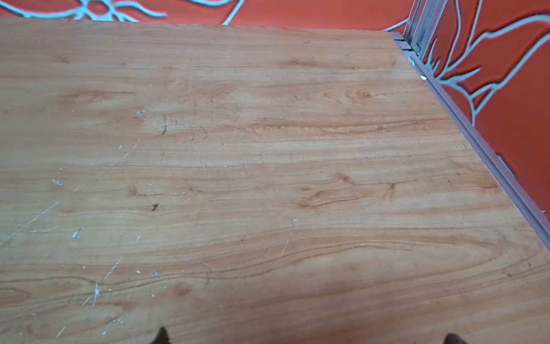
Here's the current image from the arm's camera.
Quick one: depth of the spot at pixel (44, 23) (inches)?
14.8 inches
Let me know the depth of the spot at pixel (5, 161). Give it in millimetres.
234 millimetres
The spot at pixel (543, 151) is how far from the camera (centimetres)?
27.1 centimetres
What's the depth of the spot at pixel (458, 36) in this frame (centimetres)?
38.5 centimetres
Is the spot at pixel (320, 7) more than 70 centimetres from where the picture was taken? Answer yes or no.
no
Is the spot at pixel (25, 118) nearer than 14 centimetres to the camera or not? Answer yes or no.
no
